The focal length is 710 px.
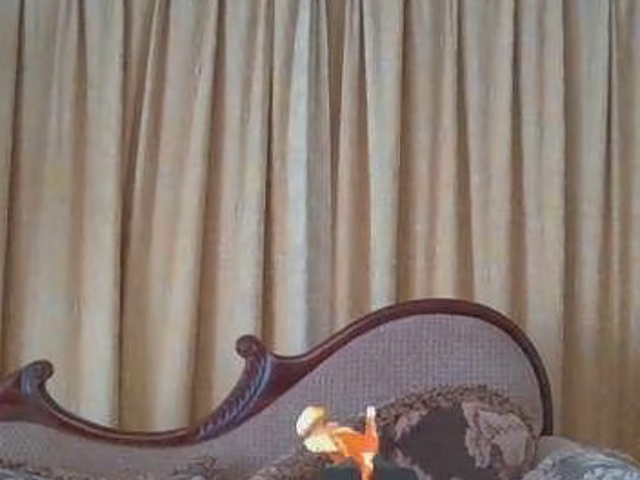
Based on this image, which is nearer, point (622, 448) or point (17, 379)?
point (17, 379)

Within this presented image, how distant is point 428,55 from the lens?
2550 millimetres

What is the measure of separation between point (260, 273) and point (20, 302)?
2.688ft

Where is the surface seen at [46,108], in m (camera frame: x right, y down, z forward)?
(-0.928, -0.444, 2.477)

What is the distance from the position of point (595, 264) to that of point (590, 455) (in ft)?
3.563

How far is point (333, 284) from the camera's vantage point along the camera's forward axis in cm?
244.2

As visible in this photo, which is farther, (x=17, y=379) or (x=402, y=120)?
(x=402, y=120)

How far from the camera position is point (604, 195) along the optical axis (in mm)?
2494

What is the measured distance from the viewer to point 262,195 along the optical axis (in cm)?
242.6

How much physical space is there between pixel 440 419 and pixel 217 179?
4.076 feet

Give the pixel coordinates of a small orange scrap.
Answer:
[339, 437]

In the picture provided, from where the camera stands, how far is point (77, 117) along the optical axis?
2489 mm

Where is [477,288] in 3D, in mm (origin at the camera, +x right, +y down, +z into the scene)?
(546, 169, 2455)

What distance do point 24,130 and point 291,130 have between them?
905 millimetres

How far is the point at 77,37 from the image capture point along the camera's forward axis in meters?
2.513

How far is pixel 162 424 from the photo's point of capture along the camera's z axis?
92.64 inches

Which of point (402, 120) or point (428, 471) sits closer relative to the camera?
point (428, 471)

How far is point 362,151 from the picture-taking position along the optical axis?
98.64 inches
